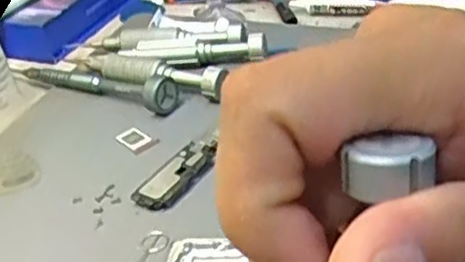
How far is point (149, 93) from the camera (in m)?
0.34
